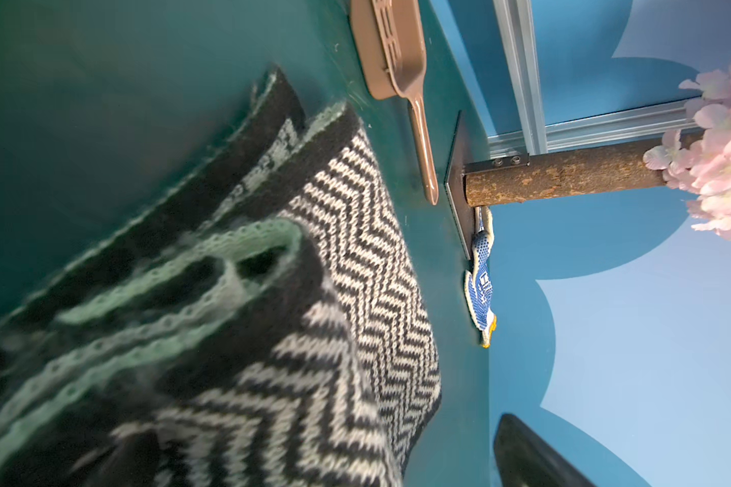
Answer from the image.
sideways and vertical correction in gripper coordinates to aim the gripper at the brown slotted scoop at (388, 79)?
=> Move 1.7 inches right and 2.4 inches up.
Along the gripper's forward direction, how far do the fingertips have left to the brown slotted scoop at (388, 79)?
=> It's 7.2 inches.
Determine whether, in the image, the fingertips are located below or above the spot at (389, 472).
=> In the image, the fingertips are above the spot at (389, 472).
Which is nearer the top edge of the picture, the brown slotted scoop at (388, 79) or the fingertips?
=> The brown slotted scoop at (388, 79) is nearer the top of the picture than the fingertips.
